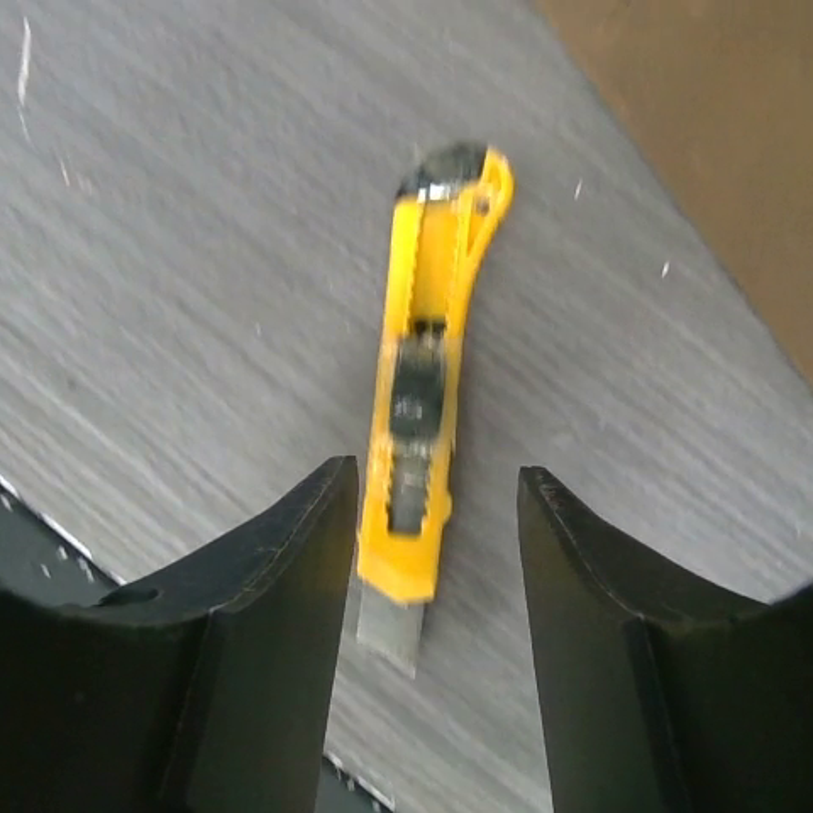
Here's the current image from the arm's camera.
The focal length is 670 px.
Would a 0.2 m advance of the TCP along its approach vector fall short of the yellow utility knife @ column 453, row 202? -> no
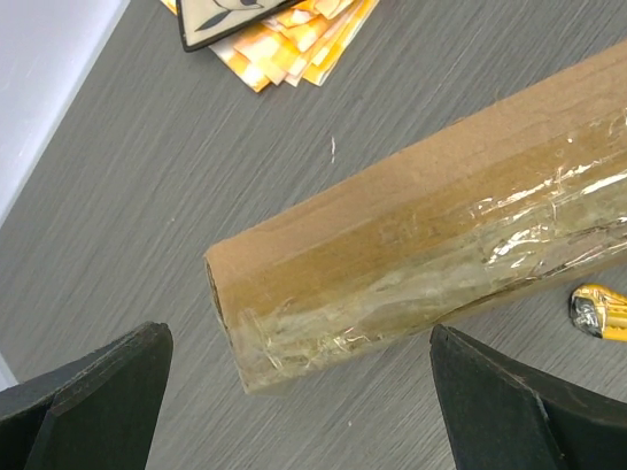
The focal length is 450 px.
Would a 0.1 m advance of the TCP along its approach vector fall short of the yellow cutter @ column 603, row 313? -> no
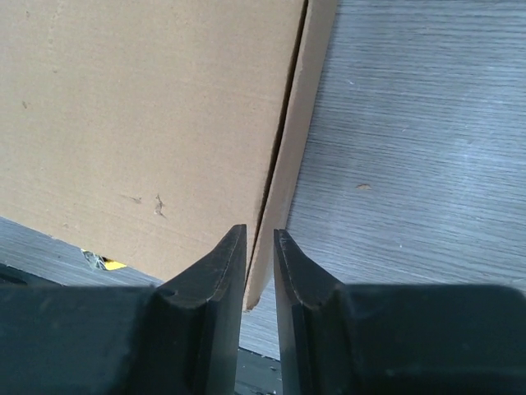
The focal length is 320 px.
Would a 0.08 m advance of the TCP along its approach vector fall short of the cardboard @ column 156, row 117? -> no
